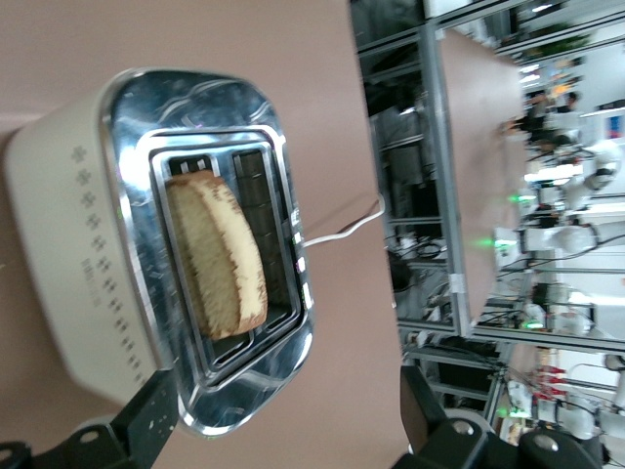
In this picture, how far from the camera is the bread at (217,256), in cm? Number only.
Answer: 21.2
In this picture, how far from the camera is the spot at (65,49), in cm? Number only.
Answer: 33.8
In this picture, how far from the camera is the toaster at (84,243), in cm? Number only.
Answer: 22.9
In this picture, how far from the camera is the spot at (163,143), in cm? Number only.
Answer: 22.1
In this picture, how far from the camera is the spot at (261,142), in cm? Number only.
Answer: 29.0
